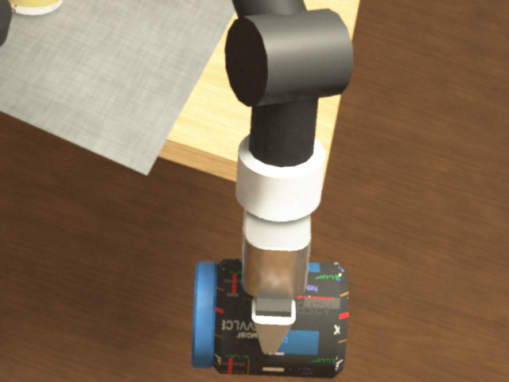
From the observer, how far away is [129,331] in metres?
2.32

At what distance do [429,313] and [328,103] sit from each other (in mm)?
816

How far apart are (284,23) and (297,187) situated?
113mm

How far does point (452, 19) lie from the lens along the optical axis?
2976 mm

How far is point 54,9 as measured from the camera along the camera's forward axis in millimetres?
1713

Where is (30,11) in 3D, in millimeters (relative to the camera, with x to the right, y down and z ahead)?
(-220, -176, 1696)

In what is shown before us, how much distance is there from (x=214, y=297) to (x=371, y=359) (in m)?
1.25

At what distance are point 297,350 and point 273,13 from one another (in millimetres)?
243

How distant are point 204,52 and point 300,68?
0.70m

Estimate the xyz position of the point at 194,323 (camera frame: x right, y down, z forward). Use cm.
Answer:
(-4.1, 9.0, 117.2)

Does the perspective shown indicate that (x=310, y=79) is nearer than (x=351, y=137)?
Yes

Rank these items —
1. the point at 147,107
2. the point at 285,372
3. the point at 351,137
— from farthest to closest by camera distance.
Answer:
the point at 351,137 → the point at 147,107 → the point at 285,372

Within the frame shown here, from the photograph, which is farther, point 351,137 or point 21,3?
point 351,137

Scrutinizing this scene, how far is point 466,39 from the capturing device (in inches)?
116.12

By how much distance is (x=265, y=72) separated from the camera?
104.3cm

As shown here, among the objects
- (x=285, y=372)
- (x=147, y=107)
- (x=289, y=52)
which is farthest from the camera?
(x=147, y=107)

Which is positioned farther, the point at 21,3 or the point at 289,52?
the point at 21,3

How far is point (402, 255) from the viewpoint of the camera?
2.56 metres

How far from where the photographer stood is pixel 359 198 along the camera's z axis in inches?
102.90

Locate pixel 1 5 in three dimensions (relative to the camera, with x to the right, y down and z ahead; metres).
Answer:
(-0.241, -0.177, 1.651)

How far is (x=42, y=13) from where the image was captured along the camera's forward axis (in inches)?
67.14

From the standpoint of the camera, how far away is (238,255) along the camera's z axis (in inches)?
97.05

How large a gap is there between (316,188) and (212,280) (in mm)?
111
